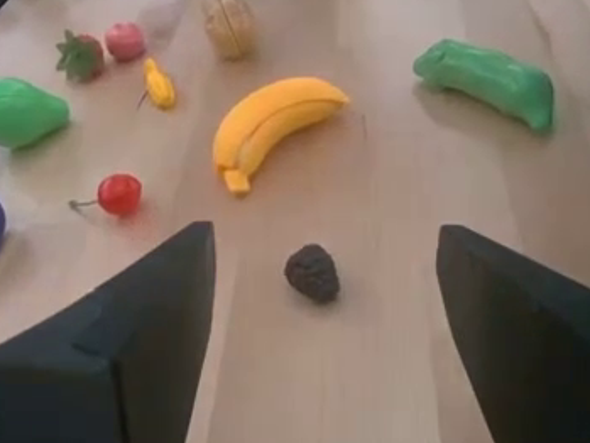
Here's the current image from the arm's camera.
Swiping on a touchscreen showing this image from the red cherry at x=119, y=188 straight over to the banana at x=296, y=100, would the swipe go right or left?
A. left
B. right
B

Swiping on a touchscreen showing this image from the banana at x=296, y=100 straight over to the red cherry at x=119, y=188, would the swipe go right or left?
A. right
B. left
B

